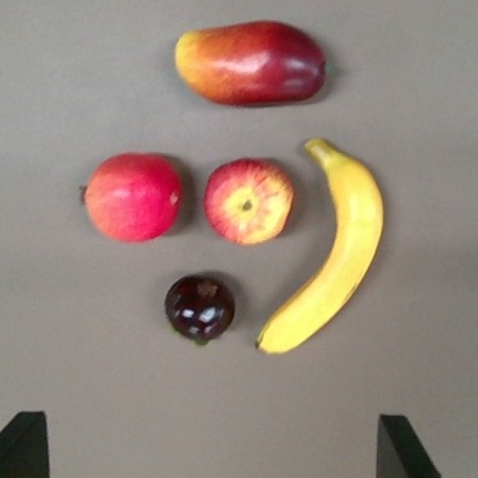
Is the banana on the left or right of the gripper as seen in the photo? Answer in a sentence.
To center on the banana, the arm must translate right.

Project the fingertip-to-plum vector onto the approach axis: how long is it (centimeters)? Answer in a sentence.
The approach-axis offset between the TCP and the plum is 30.7 cm.

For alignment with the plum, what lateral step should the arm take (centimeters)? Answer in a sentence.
The off-center distance of the plum from the gripper centerline is 2.9 cm to the left.

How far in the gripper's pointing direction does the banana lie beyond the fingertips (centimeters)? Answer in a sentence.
The gripper's remaining advance to be level with the banana is 30.1 cm.

